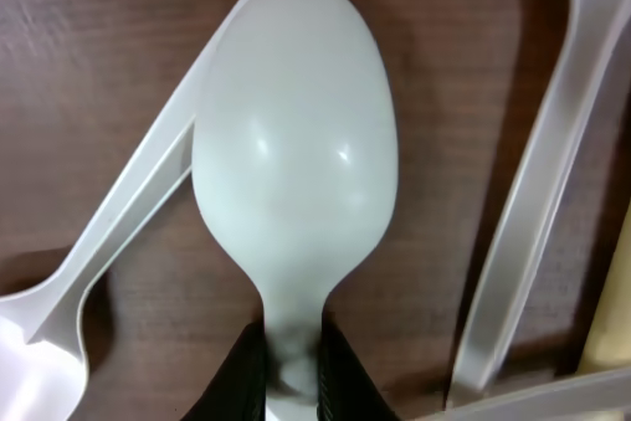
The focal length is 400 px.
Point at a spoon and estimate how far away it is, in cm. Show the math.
Pixel: (297, 142)
Endpoints: (196, 198), (394, 198)
Span in the image = 394 - 196 = 198 px
Physical span: about 3.5 cm
Distance from the camera = focal length * physical span / span in the image = 400 * 3.5 / 198 = 7.1 cm
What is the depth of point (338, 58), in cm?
6.3
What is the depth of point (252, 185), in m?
0.07
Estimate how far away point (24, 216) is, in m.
0.09
